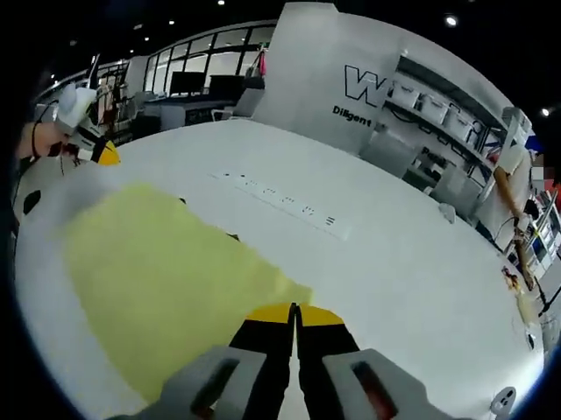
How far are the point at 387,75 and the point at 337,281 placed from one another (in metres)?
2.623

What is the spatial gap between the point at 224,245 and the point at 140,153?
44.0cm

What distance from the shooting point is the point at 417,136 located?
5.932 ft

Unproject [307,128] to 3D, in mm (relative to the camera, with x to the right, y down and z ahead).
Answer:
(232, -1272, 2353)

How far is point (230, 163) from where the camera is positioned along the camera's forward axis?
1.366 feet

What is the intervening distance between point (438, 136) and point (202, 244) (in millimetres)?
2742

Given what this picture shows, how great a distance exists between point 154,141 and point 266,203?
0.500m

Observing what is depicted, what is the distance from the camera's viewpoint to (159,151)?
1.311ft

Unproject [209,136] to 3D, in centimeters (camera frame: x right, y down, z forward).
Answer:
(-28.1, -28.8, 55.7)

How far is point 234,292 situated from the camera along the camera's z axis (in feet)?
0.567

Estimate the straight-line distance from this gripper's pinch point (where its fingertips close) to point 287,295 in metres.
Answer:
0.067

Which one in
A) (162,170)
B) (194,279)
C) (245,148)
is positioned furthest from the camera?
(245,148)

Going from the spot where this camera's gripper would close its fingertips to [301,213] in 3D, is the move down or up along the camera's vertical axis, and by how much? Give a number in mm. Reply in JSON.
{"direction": "up", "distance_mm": 66}

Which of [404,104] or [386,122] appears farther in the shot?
[386,122]

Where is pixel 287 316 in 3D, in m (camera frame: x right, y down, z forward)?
(-0.002, 0.052, 0.090)

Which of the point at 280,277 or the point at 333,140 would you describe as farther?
the point at 333,140

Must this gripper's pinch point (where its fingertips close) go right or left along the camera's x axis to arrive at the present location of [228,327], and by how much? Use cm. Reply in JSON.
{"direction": "left", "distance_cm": 6.8}

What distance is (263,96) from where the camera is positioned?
5.472ft

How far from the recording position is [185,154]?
1.352 ft

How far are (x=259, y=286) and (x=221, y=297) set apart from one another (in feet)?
0.143

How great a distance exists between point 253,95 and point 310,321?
7.421ft

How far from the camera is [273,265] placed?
0.216 m

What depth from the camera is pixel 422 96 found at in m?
1.194

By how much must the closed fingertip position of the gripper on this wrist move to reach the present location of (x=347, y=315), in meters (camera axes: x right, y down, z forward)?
(0.054, 0.055, 0.057)

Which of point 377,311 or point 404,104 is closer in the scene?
point 377,311

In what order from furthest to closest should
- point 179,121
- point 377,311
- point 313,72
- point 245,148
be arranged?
point 313,72 > point 179,121 > point 245,148 > point 377,311

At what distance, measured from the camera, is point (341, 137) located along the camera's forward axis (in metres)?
2.253
